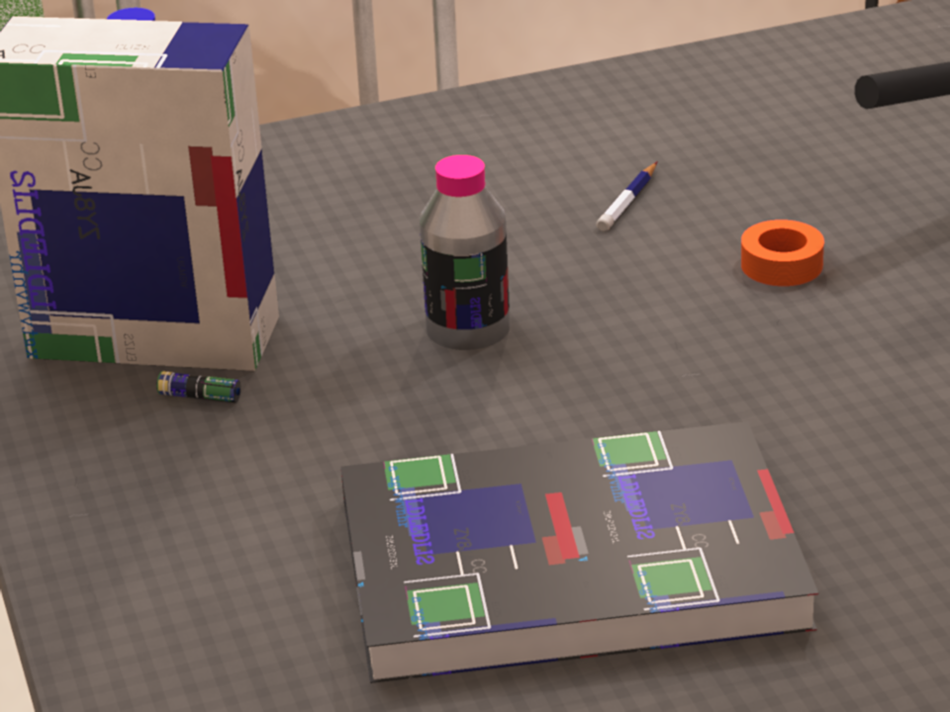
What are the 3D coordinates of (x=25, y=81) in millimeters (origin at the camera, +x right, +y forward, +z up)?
(-264, 1381, 161)

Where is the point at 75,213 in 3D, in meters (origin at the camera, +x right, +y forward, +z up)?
(-0.242, 1.426, 0.087)

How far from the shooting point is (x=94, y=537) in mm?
1330

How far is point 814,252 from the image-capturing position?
5.003 ft

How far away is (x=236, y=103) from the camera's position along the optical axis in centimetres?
138.9

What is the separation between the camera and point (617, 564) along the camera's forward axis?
4.100 ft

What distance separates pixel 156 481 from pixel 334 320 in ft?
0.641

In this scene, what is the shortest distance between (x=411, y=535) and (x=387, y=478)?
5.6 cm

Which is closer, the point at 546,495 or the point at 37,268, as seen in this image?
the point at 546,495

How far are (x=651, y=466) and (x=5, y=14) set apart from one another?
169.8 cm

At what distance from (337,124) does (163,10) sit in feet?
6.680

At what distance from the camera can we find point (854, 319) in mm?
1490

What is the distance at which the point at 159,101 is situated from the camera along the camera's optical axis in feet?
4.507

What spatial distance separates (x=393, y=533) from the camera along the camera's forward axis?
128.1cm

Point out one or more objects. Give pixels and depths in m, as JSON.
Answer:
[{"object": "book", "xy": [571, 552], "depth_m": 1.260}, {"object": "box", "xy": [136, 192], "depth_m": 1.411}]

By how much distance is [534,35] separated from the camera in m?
3.579

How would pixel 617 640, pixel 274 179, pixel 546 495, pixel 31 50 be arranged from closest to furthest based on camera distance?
1. pixel 617 640
2. pixel 546 495
3. pixel 31 50
4. pixel 274 179

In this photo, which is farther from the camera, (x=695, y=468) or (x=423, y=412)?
(x=423, y=412)
